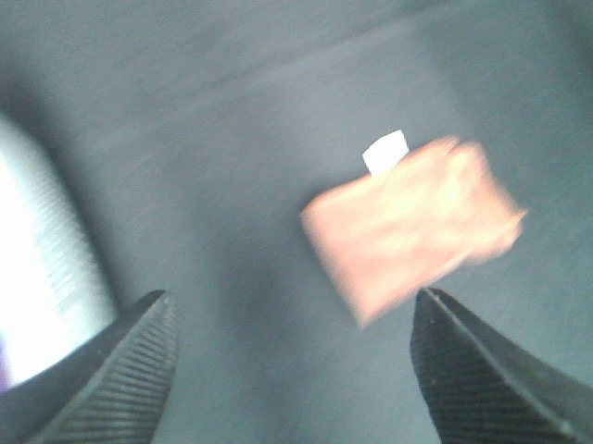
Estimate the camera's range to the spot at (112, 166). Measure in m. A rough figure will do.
0.46

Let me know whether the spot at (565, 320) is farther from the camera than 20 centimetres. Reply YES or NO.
YES

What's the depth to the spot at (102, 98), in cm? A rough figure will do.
48

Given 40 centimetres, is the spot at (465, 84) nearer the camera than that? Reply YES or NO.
NO

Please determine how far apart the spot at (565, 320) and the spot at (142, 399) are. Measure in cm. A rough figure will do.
46

